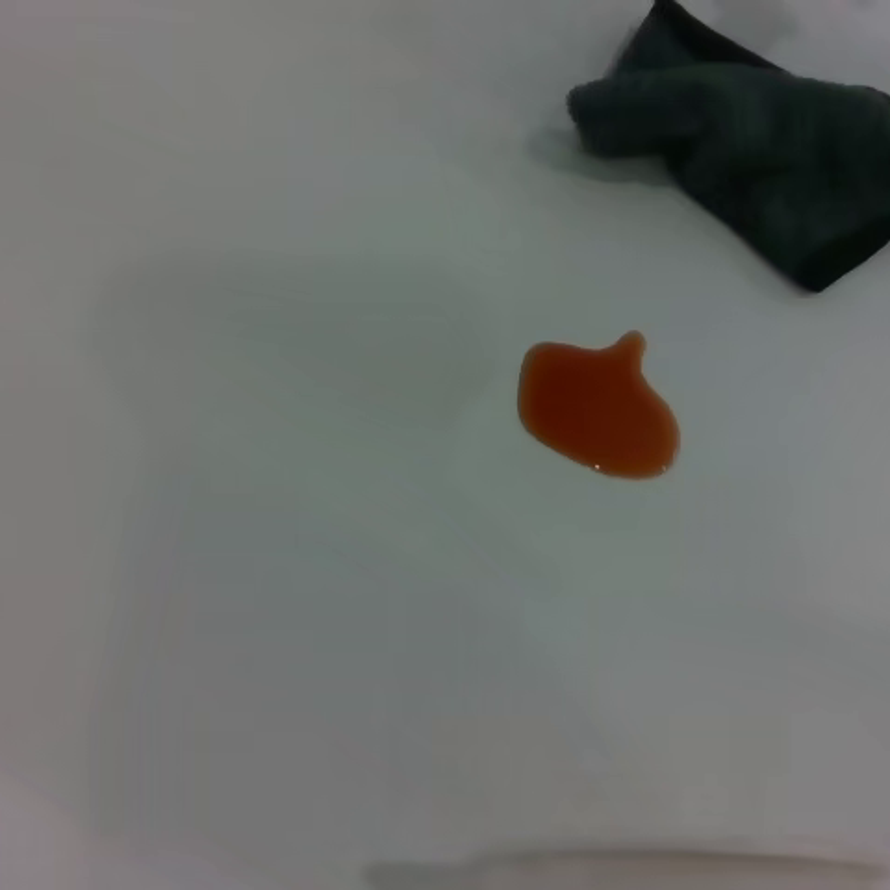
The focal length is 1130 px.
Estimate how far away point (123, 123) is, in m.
0.308
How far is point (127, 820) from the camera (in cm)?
21.5
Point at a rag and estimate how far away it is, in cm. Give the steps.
Location: (766, 139)
Opposite edges: (742, 239), (833, 83)
Size in pixels = √((833 - 742)² + (239 - 83)²) = 181 px
Actual size ≈ 5.8 cm
Distance from the camera = focal length × actual size / size in pixels = 1130 × 5.8 / 181 = 36.2 cm
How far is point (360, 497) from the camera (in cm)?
26.8
